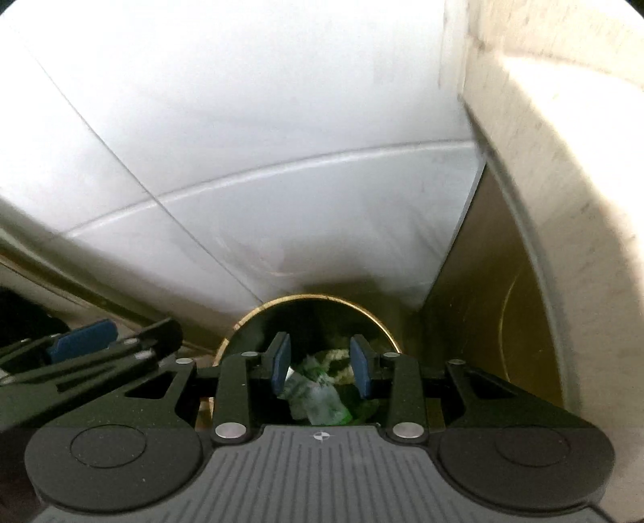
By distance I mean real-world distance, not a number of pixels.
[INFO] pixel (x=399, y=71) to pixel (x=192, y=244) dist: 21 cm
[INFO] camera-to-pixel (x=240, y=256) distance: 27 cm
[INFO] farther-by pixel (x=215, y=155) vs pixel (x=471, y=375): 7 cm
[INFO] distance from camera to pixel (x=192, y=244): 24 cm
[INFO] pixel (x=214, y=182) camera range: 18 cm
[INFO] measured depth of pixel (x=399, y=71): 11 cm
